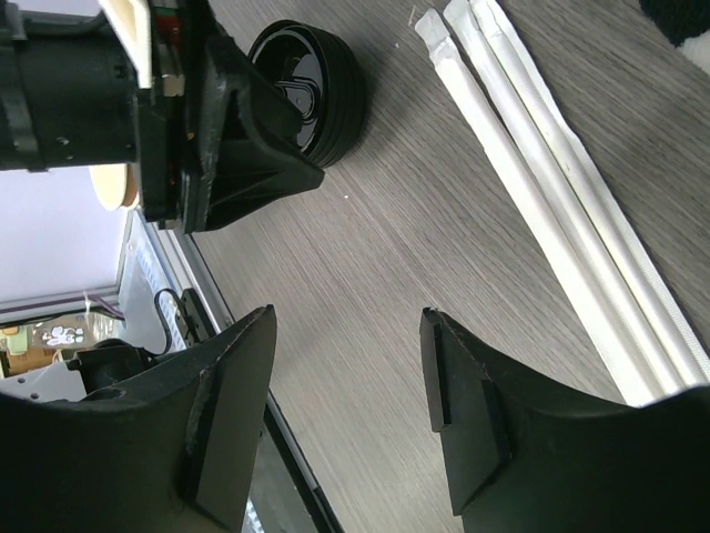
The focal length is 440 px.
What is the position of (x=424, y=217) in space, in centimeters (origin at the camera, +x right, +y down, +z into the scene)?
(4.1, -2.9, 26.1)

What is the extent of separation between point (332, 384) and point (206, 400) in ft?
0.91

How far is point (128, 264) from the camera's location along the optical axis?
2.272 ft

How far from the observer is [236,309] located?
1.492ft

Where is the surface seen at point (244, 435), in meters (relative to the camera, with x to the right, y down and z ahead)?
(-0.028, 0.043, 0.110)

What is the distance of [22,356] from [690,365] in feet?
3.06

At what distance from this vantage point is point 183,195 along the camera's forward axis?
7.64 inches

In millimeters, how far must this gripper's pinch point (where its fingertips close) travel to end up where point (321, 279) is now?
195

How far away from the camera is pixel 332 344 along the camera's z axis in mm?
344

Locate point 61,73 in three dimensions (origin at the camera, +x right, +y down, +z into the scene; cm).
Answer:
(-10.5, -6.8, 15.3)

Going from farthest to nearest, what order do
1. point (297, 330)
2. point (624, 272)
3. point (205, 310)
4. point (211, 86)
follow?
1. point (205, 310)
2. point (297, 330)
3. point (624, 272)
4. point (211, 86)

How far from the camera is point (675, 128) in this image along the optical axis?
16.7 cm

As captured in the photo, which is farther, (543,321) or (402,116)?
(402,116)

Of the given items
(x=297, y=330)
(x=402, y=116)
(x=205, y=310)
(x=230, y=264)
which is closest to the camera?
(x=402, y=116)

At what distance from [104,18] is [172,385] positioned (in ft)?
0.50

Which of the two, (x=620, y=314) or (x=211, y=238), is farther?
(x=211, y=238)

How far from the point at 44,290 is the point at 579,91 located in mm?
796

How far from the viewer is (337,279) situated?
1.076ft

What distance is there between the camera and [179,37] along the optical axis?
149 mm

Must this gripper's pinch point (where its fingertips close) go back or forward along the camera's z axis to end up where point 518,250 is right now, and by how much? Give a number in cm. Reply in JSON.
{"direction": "forward", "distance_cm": 7.1}

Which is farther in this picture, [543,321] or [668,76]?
[543,321]

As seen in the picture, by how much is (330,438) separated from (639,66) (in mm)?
325

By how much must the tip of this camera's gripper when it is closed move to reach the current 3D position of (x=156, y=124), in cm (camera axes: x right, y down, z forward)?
(-7.0, -6.9, 0.7)

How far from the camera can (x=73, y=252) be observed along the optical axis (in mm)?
670

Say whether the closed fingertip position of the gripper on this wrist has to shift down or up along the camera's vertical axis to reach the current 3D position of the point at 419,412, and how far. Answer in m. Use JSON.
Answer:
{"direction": "down", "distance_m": 0.078}

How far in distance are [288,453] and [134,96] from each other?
14.86 inches

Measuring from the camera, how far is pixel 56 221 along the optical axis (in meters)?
0.61
